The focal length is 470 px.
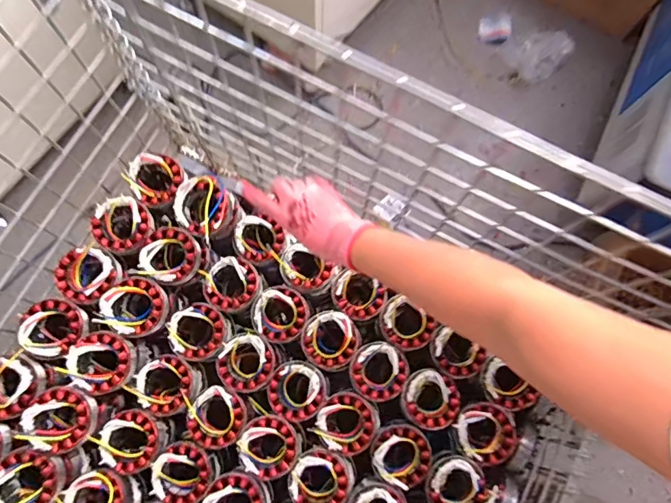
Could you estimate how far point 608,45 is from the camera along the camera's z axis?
130.7cm

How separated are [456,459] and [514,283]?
16.95 inches

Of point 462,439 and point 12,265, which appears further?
point 462,439

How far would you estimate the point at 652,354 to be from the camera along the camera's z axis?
264 mm

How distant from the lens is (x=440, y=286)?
391mm

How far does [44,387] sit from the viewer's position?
26.02 inches

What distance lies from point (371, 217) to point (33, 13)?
453 mm

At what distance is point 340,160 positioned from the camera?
555 millimetres

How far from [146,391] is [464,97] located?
1.117 metres

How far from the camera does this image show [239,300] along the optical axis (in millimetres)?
739

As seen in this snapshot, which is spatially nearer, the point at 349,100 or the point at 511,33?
the point at 349,100

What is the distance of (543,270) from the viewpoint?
54.4cm

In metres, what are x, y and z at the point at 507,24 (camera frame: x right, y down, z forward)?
(0.496, -0.655, 1.344)

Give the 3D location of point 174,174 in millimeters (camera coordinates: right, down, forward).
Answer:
(-256, -122, 742)

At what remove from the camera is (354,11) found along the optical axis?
3.772 feet

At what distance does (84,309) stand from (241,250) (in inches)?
9.66

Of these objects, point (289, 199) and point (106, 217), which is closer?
point (289, 199)

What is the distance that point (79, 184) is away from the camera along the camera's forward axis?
2.200ft

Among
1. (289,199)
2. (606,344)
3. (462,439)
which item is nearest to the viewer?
(606,344)

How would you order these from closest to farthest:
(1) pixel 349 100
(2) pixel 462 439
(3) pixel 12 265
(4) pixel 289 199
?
(1) pixel 349 100 → (4) pixel 289 199 → (3) pixel 12 265 → (2) pixel 462 439

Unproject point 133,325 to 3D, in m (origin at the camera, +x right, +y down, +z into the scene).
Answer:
(-0.294, 0.108, 0.679)

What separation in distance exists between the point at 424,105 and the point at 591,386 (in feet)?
3.755

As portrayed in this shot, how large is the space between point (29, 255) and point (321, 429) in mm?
476
